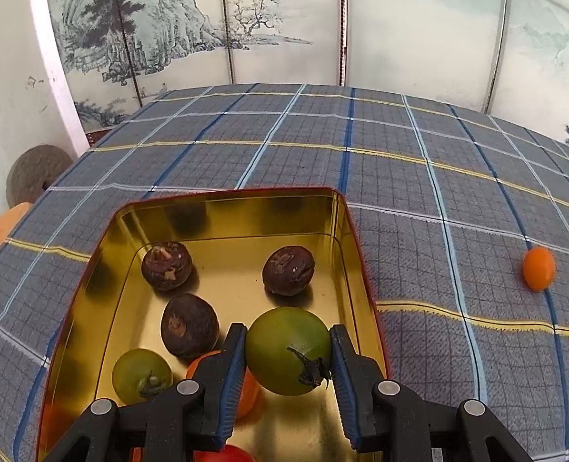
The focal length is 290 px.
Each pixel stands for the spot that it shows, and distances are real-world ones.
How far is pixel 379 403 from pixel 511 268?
0.749 feet

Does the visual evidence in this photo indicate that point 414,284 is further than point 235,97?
No

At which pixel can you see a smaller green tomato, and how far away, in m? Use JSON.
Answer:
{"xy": [141, 374], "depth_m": 0.130}

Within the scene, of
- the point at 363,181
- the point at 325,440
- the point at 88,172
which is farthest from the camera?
the point at 88,172

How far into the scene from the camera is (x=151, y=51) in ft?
3.308

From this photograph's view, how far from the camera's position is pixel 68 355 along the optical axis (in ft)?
0.414

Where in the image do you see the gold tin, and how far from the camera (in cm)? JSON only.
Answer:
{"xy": [347, 238], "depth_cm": 18.9}

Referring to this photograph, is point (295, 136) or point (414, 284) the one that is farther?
point (295, 136)

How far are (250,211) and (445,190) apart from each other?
21.7 centimetres

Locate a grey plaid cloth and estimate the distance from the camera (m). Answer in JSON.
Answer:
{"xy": [428, 200], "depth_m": 0.273}

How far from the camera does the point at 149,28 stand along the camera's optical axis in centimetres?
92.8

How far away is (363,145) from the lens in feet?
1.168

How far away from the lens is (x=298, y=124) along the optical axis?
40.4 cm

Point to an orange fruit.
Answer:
[248, 394]

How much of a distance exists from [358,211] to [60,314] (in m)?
0.284

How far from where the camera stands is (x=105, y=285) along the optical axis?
17.9 cm

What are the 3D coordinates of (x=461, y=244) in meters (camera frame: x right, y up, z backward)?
(0.158, -0.009, -0.229)

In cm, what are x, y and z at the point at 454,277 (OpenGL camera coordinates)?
(13.6, -3.5, -20.4)

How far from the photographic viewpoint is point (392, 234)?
9.33 inches

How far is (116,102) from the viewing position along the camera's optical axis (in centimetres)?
120.4

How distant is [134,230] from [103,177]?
19.2cm

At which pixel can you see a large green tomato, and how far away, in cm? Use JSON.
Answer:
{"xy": [287, 350], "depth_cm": 9.6}
